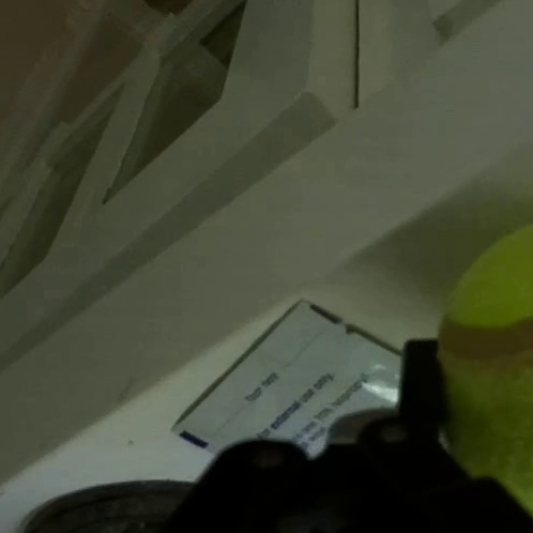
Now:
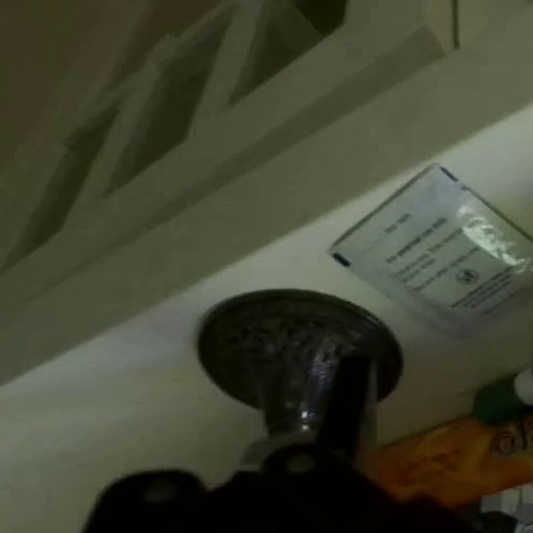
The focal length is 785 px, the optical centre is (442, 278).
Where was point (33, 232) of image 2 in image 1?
out of view
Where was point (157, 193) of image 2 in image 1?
[10, 327]
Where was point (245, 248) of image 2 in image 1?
[59, 433]
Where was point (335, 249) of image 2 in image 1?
[182, 427]
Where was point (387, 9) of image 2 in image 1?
[267, 73]
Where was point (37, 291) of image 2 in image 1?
out of view
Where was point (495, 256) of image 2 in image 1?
hidden
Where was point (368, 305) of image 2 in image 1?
hidden
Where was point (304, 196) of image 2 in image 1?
[138, 350]
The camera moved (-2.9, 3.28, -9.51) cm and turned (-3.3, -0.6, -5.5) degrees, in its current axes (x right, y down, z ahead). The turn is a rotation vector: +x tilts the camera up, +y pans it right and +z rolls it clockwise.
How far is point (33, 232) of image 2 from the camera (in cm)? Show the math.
Same point in image 1: out of view, so can't triangulate
Estimated depth ≈ 61.6 cm
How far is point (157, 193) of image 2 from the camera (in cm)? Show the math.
Same point in image 1: (10, 327)
Lens distortion: small
Corrected for the turn = (10, 327) rotated by (3.3, 0.6, 5.5) degrees = (20, 241)
Parallax in x = 20 - 157 = -137 px
Pixels from centre = 20 - 442 = -422 px
Depth = (focal length × move right - pixels from centre × move ahead) / parallax = (785 × (-2.9) - (-422) × (-9.51)) / (-137) = (-2276.5 - 4013.22) / (-137) = -6289.72 / (-137) = 45.9 cm
